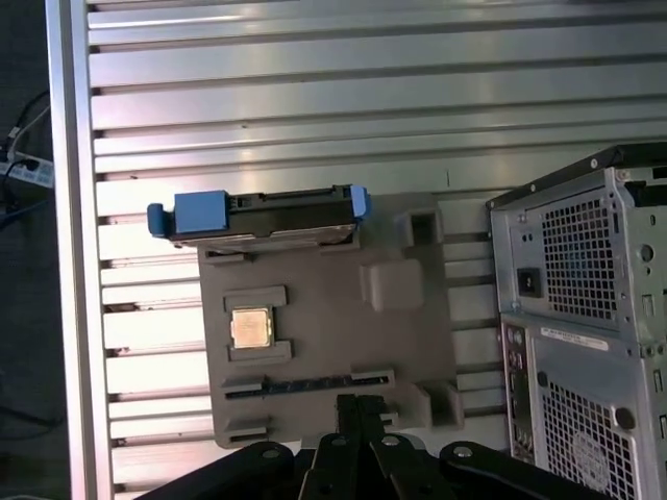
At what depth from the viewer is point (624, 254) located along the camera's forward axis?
21.0 centimetres

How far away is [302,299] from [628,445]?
0.800 feet

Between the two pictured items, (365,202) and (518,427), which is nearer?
(365,202)

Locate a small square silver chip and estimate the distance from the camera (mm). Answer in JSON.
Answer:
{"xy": [252, 326], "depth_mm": 351}

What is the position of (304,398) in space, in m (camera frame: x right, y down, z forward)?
(-0.024, 0.125, 0.361)

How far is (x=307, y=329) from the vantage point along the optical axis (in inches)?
14.34

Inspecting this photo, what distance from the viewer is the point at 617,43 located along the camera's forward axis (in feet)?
1.281

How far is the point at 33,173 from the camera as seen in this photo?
117.6 cm

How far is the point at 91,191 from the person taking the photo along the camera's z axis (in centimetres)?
37.3

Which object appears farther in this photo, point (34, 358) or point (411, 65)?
point (34, 358)

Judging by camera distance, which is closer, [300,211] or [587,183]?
[300,211]

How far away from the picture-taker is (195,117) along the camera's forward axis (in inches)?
14.89

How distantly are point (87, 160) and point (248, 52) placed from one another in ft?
0.585

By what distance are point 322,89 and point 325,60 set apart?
0.088 feet

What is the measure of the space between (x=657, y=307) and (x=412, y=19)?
319 millimetres

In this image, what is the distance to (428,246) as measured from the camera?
37.3 centimetres

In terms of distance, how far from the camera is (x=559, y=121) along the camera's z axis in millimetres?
386

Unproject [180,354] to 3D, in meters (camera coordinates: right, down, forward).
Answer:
(-0.135, 0.088, 0.369)
